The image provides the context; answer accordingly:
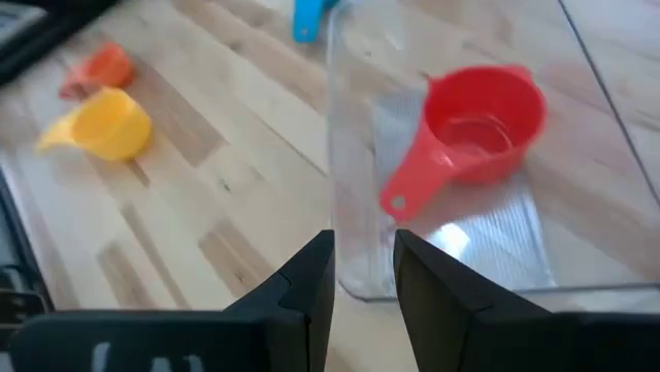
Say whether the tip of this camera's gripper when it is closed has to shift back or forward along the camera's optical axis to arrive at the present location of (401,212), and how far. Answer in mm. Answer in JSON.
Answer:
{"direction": "forward", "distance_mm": 126}

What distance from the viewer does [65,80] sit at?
49.8 centimetres

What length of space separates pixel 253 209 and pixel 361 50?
0.216 meters

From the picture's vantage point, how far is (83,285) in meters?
0.328

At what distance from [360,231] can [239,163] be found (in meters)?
0.150

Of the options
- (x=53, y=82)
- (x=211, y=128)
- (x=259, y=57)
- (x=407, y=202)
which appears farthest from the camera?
(x=53, y=82)

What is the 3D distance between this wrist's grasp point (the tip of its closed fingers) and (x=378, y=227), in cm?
17.9

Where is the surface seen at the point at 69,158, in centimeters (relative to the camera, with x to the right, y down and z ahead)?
(-33.4, -3.7, 41.7)

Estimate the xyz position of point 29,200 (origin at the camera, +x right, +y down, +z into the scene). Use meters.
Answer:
(-0.369, 0.015, 0.399)

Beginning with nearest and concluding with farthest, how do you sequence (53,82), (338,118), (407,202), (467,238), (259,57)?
(407,202) → (467,238) → (338,118) → (259,57) → (53,82)

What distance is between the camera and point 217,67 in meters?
0.428

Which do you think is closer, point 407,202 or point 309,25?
point 407,202

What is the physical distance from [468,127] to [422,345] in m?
0.245

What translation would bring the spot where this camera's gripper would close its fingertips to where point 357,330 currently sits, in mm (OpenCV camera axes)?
(5, 89, 145)

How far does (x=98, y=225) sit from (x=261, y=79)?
9.50 inches

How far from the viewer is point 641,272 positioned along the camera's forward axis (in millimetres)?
227

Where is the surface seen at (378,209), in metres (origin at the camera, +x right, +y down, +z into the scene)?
(0.037, 0.018, 0.293)

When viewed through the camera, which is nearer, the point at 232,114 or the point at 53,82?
the point at 232,114

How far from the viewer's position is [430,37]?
1.202 ft

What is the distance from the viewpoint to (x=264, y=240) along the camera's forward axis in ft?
0.999

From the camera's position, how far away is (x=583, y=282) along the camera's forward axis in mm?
232

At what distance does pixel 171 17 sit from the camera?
506 millimetres

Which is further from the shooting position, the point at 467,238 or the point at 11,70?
the point at 11,70

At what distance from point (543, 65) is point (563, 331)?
0.355 m

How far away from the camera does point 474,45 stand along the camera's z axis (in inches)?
13.66

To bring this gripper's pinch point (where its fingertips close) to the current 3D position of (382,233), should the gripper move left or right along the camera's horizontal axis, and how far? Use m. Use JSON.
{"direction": "right", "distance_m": 0.028}

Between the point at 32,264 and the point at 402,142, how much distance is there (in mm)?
408
